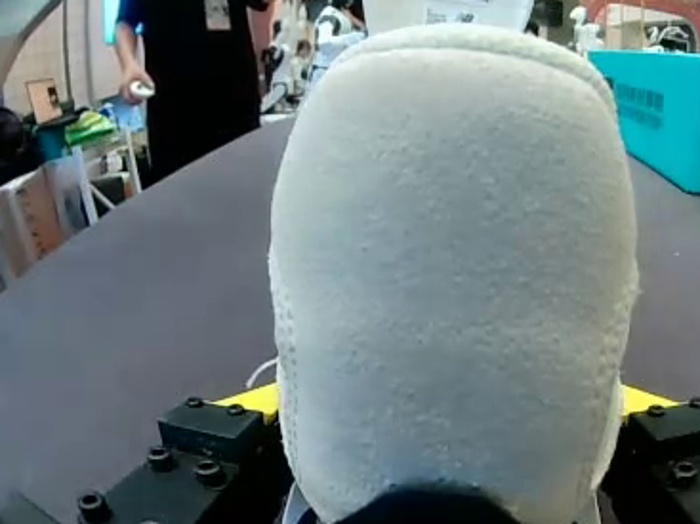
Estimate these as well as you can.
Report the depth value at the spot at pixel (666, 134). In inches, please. 12.3 in
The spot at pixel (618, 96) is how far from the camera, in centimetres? 42.1 cm
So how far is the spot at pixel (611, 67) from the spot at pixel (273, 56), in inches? 166.8 in
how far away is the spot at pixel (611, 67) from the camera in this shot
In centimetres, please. 43.4 cm
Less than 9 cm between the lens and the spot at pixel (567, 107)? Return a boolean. true
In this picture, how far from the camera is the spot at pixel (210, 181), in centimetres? 47.8 cm
